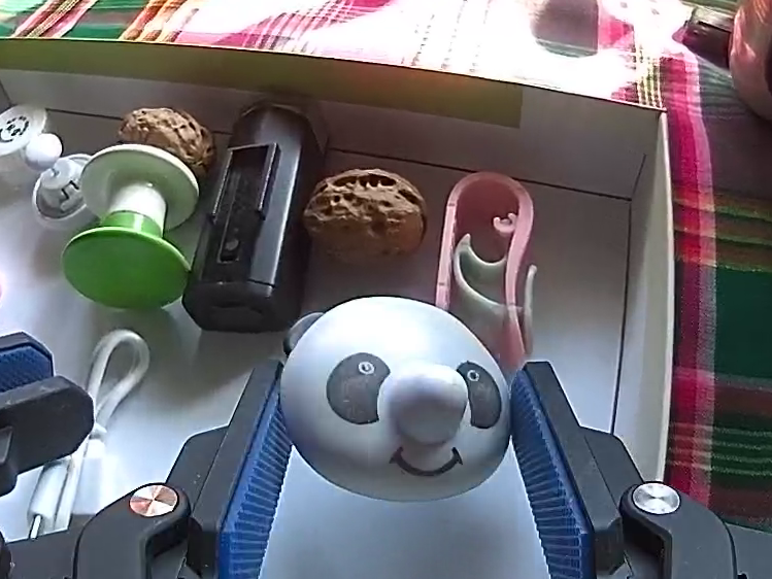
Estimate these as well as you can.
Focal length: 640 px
Hey, how wide's the grey panda-faced ball? I need it in centimeters. Just the number. 4
Tell me the distance from the camera to the grey panda-faced ball. I need it in centimeters. Just the number. 10
